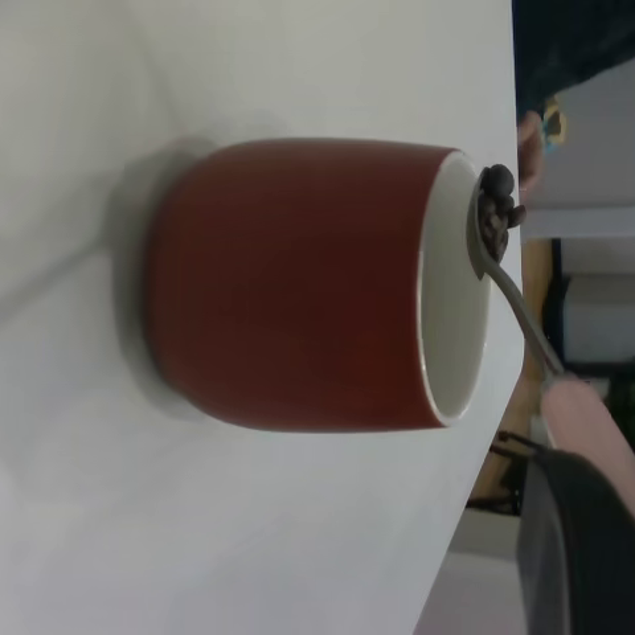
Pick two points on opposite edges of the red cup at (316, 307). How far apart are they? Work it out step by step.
Real span ≈ 8.6 cm
Opposite edges: (316, 139), (316, 431)
Span in the image = 431 - 139 = 292 px
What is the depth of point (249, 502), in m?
0.314
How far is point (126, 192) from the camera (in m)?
0.238
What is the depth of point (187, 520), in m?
0.275
